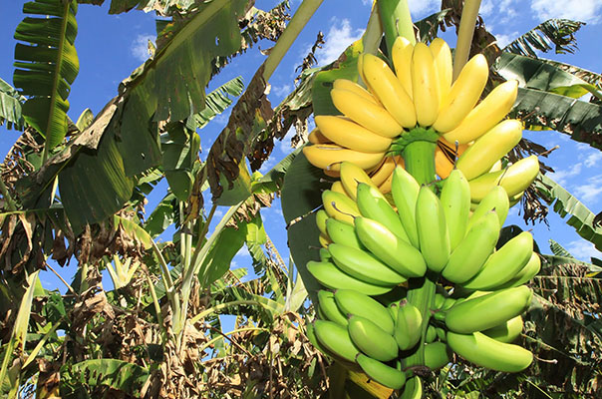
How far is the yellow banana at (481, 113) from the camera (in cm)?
110.8
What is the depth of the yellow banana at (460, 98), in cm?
108.1
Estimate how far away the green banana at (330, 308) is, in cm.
100.9
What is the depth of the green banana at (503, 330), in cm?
100.7
